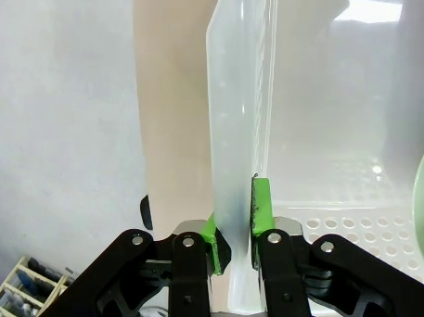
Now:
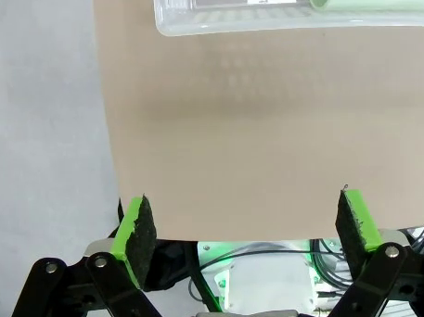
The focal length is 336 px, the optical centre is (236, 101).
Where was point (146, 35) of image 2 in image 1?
[200, 175]
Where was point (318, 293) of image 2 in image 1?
out of view
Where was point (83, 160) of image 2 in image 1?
[127, 125]
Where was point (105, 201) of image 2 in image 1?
[143, 165]
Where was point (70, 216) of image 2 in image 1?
[107, 172]
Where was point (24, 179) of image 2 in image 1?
[65, 132]
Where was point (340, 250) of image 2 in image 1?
hidden
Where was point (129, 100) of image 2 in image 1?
[177, 220]
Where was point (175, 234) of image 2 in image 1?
hidden
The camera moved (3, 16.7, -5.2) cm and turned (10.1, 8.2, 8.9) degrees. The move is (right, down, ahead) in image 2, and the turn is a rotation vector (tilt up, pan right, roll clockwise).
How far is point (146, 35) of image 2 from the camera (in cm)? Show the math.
In image 1: (200, 175)
Lens distortion: small
Without the rotation = (200, 175) rotated by (-10.1, -8.2, -8.9) degrees = (165, 252)
Disparity in y = 252 - 35 = 217 px
Pixels from centre = 252 - 101 = 151 px
Depth = (focal length · move down - pixels from centre · move ahead) / disparity = (336 · 16.7 - 151 · (-5.2)) / 217 = (5611.2 - (-785.2)) / 217 = 6396.4 / 217 = 29.5 cm
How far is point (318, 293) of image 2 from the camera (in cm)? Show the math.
In image 1: out of view, so can't triangulate
Depth by eye ≈ 51.0 cm
